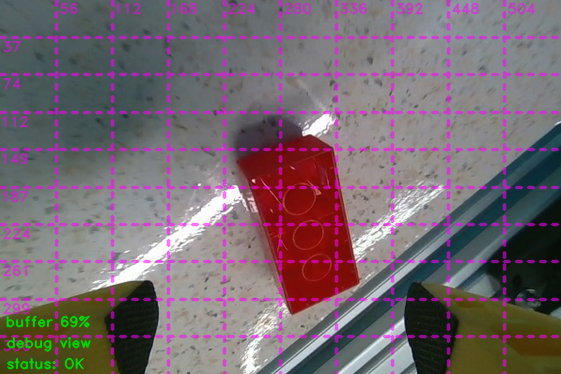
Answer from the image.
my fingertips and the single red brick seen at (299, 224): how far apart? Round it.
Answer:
4 cm
